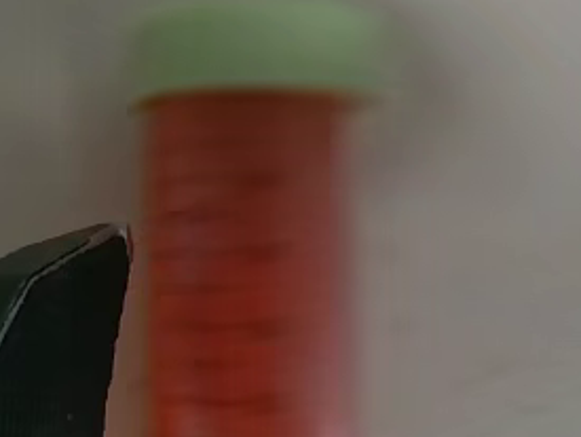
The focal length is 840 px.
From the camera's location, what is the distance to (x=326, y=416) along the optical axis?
125mm

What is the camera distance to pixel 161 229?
0.387 ft

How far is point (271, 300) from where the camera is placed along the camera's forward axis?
0.381ft

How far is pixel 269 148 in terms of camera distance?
11.4 centimetres

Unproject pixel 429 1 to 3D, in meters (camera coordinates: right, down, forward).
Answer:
(0.023, -0.037, 0.137)

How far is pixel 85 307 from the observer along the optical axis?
0.09 meters

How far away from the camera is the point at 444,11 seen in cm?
13.8

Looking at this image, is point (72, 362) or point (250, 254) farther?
point (250, 254)

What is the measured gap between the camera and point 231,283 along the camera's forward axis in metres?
0.12

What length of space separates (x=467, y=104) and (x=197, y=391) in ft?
0.21

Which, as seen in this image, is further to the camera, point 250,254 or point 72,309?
point 250,254

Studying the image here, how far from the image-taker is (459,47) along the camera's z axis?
0.14 m

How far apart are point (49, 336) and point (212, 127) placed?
0.04 metres

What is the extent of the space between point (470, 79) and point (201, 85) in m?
0.05

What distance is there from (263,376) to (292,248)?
0.060 ft

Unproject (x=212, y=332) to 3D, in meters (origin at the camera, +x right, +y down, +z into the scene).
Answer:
(-0.011, 0.016, 0.116)
